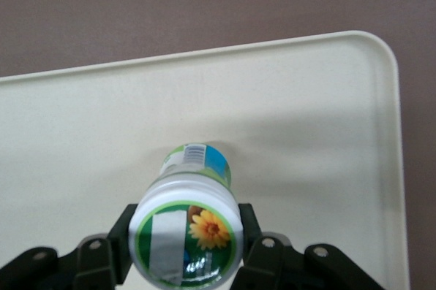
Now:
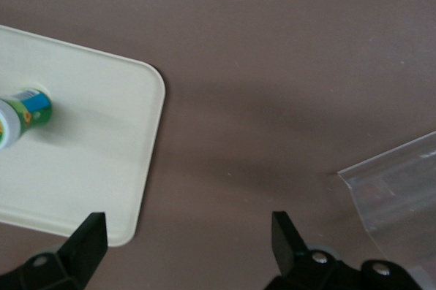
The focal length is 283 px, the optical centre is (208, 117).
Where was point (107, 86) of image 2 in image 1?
[300, 91]
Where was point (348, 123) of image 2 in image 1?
out of view
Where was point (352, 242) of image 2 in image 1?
out of view
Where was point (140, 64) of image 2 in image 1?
[341, 37]
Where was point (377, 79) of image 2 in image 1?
out of view
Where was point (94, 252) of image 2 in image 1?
on the gripper
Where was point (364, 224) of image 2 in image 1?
out of view
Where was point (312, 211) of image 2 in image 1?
out of view
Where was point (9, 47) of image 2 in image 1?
[145, 91]
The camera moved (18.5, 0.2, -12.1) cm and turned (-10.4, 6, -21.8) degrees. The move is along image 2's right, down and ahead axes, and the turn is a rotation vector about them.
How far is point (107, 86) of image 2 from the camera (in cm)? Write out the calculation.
Match in image 1: (300, 91)
Lens distortion: small
Without the rotation = (300, 91) rotated by (10.4, -6, 21.8) degrees = (283, 71)
Parallax in x = 283 − 107 = 176 px
Pixels from centre = 283 − 208 = 75 px
Depth = (focal length × move right − pixels from centre × move ahead) ÷ parallax = (283 × 18.5 − 75 × (-12.1)) ÷ 176 = (5235.5 − (-907.5)) ÷ 176 = 6143 ÷ 176 = 34.9 cm
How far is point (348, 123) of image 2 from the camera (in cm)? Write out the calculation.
Match in image 1: out of view, so can't triangulate
Depth ≈ 35.8 cm
